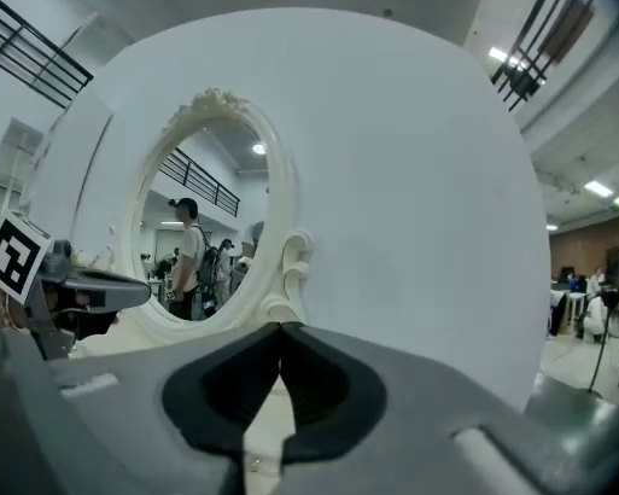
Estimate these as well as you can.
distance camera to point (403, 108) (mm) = 386
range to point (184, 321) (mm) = 348
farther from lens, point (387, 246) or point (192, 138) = point (192, 138)
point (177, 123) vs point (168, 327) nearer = point (168, 327)
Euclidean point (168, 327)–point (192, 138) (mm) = 548
